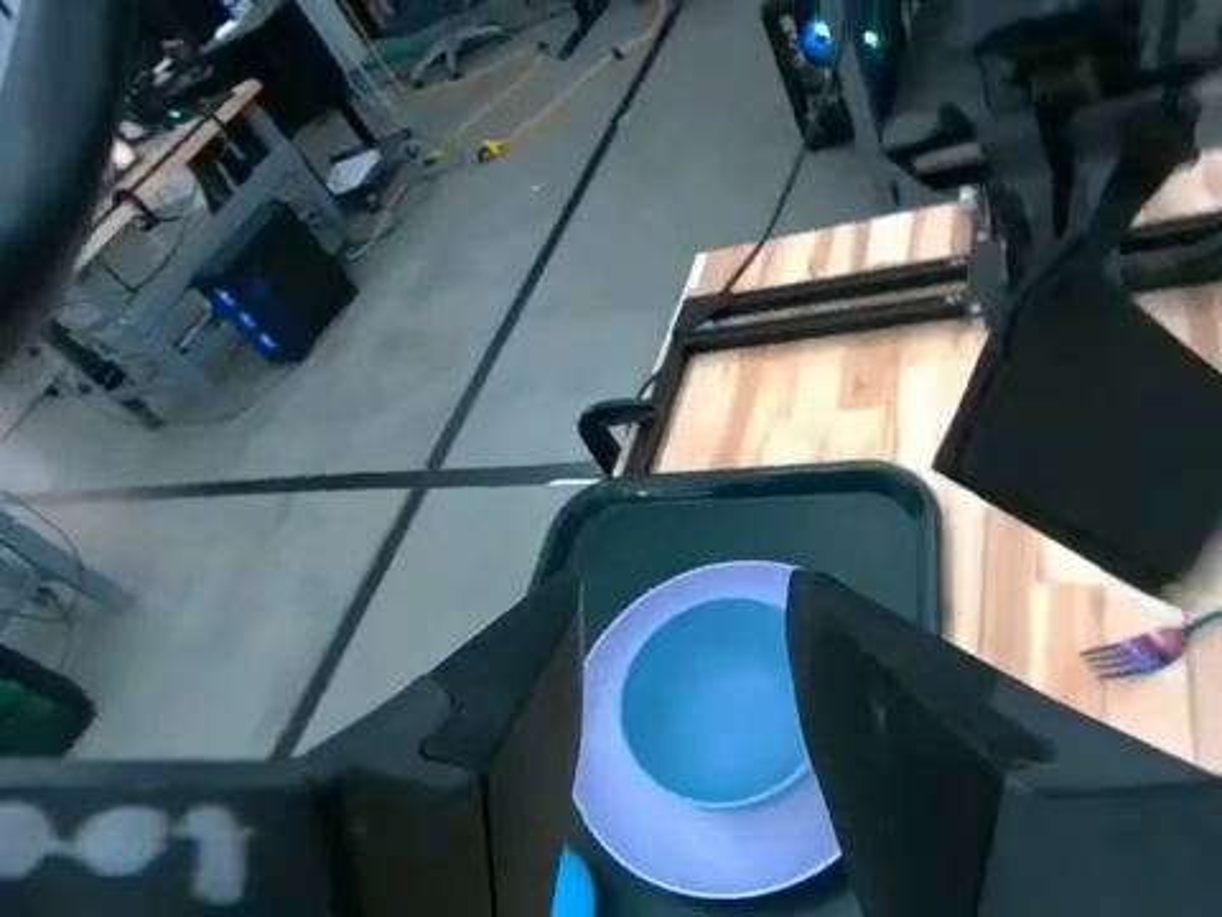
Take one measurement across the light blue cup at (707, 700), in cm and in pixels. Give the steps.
True size ~ 13.6 cm
Edges: (693, 608), (725, 809)
Size in pixels = sqrt((725 - 693)**2 + (809 - 608)**2) = 204 px
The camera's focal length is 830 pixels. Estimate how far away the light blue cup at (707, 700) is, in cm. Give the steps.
Depth = focal length * true size / size in pixels = 830 * 13.6 / 204 = 55.3 cm
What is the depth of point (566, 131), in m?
3.539
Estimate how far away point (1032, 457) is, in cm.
33.7
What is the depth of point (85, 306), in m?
2.946
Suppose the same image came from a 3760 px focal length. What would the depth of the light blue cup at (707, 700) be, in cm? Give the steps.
Depth = focal length * true size / size in pixels = 3760 * 13.6 / 204 = 250.7 cm
